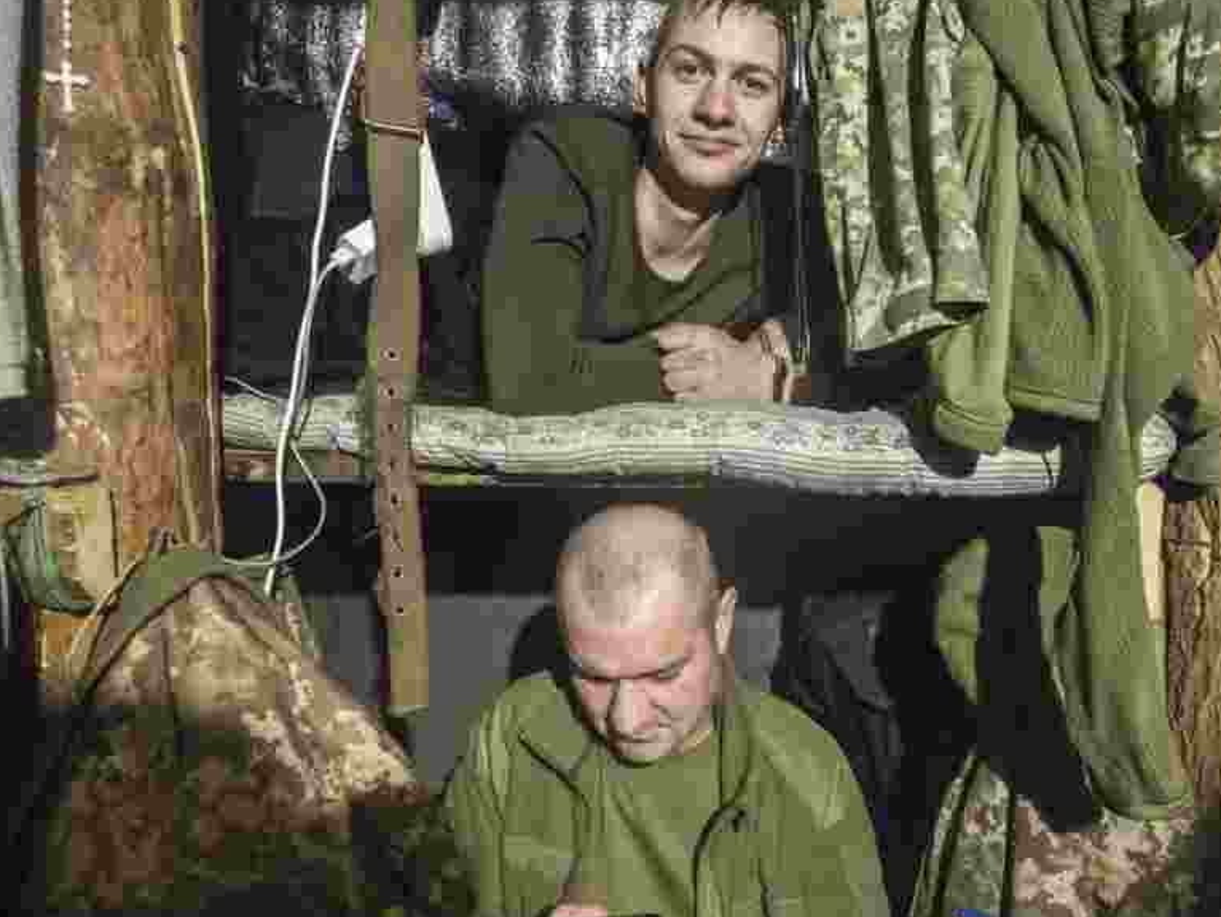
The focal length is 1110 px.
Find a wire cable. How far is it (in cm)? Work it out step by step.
Location: (306, 350)
Opposite edges: (268, 595), (356, 47)
Apparent span = √((356 - 268)² + (595 - 47)²) = 555 px
Physical span ≈ 66.1 cm
Depth = focal length · physical span / apparent span = 1110 · 66.1 / 555 = 132.2 cm
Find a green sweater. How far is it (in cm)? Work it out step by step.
Location: (593, 273)
Opposite edges: (568, 413), (617, 117)
Apparent span = √((617 - 568)² + (413 - 117)²) = 300 px
Physical span ≈ 41.5 cm
Depth = focal length · physical span / apparent span = 1110 · 41.5 / 300 = 153.6 cm
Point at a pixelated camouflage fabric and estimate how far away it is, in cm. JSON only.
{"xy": [898, 136], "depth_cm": 129.6}
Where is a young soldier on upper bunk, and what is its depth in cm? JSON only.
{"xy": [655, 228], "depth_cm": 166.6}
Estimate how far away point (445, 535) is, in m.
2.142
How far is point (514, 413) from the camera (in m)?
1.380
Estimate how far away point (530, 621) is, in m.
2.125
